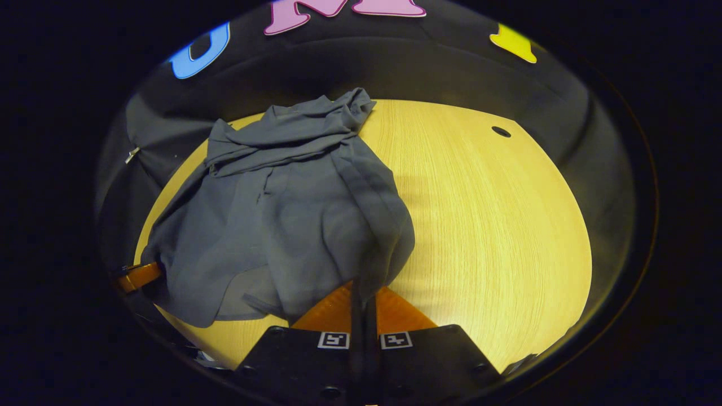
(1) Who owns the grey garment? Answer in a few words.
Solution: Can't tell from the photo.
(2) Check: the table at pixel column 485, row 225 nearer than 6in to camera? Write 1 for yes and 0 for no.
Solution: 0
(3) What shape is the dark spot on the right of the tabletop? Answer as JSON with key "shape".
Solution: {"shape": "oval"}
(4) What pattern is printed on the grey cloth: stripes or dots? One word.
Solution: Neither
